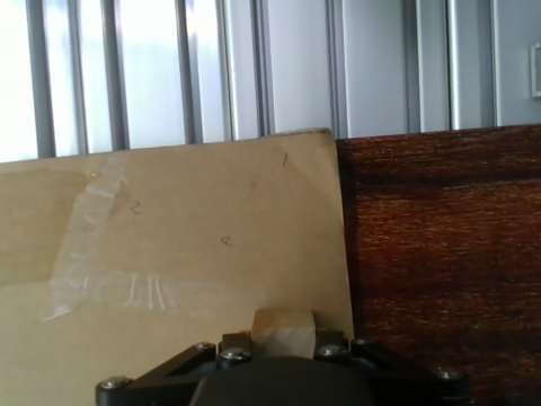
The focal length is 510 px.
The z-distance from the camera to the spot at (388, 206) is 27.6 centimeters.
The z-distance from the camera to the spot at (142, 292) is 27.8 centimeters.
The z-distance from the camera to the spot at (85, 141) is 28.3 centimeters.
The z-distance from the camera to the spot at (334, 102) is 27.6 centimeters.
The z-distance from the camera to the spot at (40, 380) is 28.3 centimeters.
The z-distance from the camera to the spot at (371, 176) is 27.5 centimeters.
